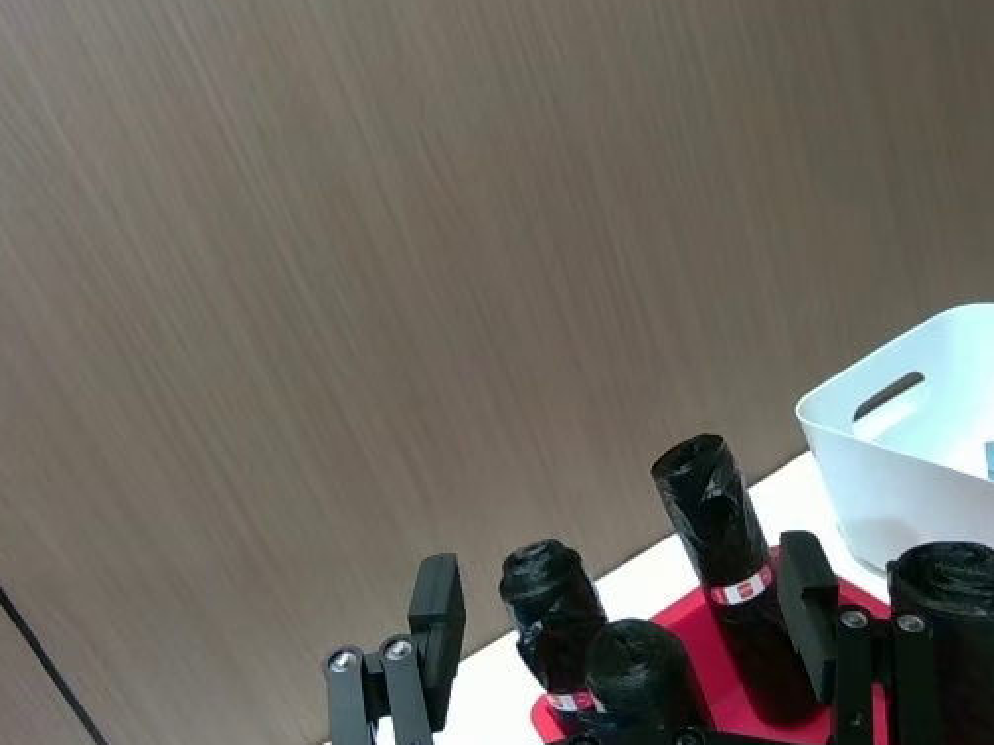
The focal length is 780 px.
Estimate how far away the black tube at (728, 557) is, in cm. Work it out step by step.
Actual size ~ 16.0 cm
Edges: (682, 441), (795, 721)
Apparent size = sqrt((795 - 682)**2 + (721 - 441)**2) = 302 px
Depth = focal length * actual size / apparent size = 780 * 16.0 / 302 = 41.3 cm
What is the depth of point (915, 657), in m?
0.150
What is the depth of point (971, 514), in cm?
40.8
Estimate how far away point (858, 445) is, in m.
0.462
